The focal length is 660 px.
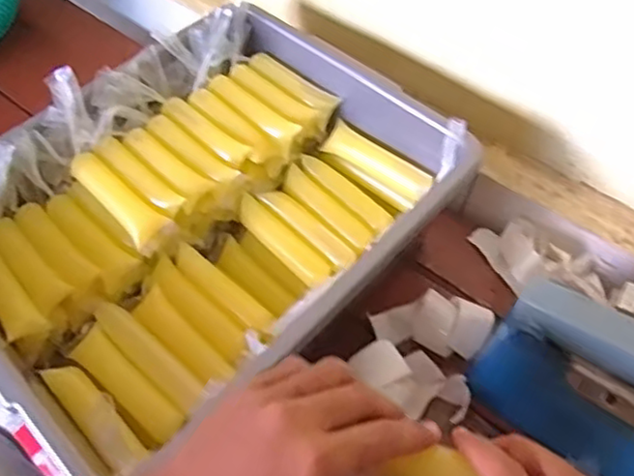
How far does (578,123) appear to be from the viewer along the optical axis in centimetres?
75.8

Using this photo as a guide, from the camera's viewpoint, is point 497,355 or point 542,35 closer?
point 497,355

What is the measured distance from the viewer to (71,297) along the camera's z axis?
524 mm

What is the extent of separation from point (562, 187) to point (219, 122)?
1.072ft

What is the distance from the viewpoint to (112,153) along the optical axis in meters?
0.57

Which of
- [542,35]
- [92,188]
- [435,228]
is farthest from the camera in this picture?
[542,35]

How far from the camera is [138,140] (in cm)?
58.9

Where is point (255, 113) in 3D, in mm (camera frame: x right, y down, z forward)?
(-63, -127, 652)

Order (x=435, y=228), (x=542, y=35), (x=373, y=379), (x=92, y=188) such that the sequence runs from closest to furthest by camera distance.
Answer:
(x=373, y=379) < (x=92, y=188) < (x=435, y=228) < (x=542, y=35)

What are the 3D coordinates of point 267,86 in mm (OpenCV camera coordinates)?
(-51, -155, 654)

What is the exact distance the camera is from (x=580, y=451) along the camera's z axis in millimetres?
506

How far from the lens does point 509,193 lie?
624 mm

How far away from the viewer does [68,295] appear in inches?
20.59

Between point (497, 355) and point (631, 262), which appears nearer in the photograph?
point (497, 355)

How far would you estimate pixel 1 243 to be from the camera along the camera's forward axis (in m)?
0.54

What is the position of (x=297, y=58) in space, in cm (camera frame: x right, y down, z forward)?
(-2.0, -17.9, 63.6)

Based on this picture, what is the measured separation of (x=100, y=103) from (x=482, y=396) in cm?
40.1

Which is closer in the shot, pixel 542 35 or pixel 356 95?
pixel 356 95

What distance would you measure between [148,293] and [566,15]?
55.5 centimetres

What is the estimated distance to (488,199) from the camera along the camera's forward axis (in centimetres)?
63.7

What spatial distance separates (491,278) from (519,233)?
4.8 centimetres

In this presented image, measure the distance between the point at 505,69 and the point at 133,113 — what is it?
44.5cm

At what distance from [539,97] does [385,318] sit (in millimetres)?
357
